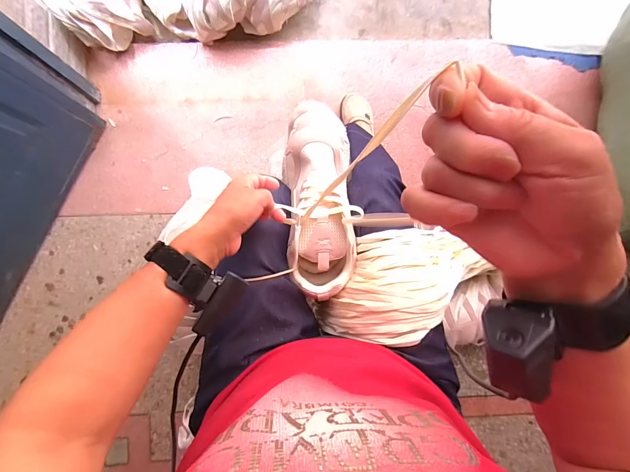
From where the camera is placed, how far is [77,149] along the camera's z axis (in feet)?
2.66

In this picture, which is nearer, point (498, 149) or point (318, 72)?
point (498, 149)

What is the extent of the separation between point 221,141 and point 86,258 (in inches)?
19.10

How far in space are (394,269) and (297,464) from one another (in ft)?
0.98

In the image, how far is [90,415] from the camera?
0.22 meters

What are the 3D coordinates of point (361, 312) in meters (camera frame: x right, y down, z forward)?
(0.064, 0.106, 0.425)

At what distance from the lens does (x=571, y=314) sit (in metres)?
0.17

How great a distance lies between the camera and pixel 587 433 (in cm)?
20.0

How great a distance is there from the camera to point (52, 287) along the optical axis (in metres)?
0.84

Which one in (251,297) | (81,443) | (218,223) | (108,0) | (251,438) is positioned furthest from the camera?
(108,0)

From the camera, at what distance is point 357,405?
0.23 meters

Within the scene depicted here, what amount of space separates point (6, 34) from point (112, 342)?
761 millimetres

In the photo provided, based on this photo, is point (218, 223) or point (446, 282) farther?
point (446, 282)

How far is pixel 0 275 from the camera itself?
763 millimetres

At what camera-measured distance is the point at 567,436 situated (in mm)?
219

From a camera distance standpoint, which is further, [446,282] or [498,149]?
[446,282]

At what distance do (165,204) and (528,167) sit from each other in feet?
2.92

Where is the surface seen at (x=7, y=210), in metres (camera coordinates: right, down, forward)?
(-0.699, -0.058, 0.705)

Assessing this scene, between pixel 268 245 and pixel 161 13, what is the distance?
0.84m

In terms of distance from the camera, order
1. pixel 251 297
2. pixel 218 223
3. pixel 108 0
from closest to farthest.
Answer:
pixel 218 223, pixel 251 297, pixel 108 0

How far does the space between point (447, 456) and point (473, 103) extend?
0.18 metres

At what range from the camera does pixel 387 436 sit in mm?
178

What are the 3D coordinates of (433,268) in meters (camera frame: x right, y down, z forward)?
(0.161, 0.045, 0.421)
